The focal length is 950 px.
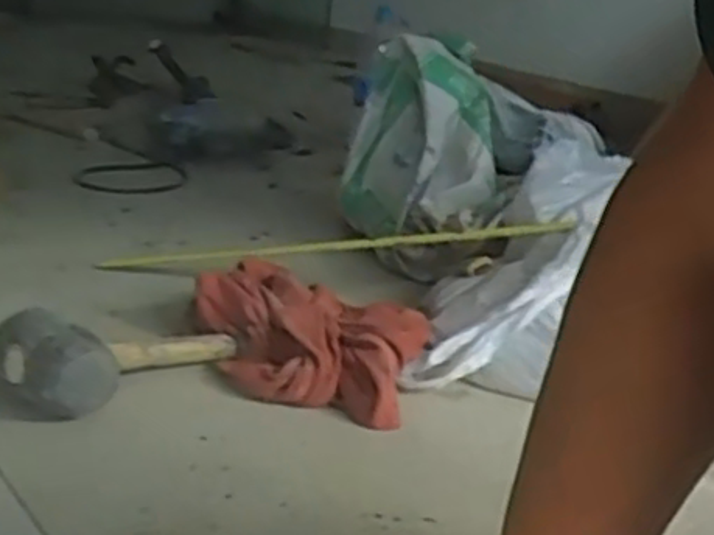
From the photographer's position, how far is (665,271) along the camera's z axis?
34.1 centimetres

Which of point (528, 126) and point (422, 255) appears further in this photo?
point (528, 126)

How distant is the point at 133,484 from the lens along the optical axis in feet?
2.441

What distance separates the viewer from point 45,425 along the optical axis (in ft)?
2.651

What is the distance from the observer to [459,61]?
4.402ft

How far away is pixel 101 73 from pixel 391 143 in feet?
3.864

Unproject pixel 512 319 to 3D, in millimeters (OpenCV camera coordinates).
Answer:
(158, 53, 966)

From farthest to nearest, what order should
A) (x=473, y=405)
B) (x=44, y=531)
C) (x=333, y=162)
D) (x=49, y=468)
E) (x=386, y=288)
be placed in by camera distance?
(x=333, y=162) > (x=386, y=288) > (x=473, y=405) > (x=49, y=468) > (x=44, y=531)

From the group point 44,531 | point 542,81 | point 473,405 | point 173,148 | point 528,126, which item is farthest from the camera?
point 542,81

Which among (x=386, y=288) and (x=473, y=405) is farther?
(x=386, y=288)

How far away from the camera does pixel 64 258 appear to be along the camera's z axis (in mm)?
1186

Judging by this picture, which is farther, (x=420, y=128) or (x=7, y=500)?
(x=420, y=128)

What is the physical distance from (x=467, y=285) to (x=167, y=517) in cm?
49.2

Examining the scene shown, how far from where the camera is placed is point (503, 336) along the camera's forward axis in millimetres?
961

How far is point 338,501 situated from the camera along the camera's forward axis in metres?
0.763

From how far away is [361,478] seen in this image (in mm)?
803

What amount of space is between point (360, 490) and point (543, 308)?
304 mm

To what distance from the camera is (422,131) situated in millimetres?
1325

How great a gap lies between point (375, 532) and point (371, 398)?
17.0 cm

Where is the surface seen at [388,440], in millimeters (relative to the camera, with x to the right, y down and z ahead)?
(28, 158, 869)

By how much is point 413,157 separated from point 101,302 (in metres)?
0.493

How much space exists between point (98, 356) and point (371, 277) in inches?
19.75

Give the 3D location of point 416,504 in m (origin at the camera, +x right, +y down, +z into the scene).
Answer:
(0.048, 0.193, 0.775)
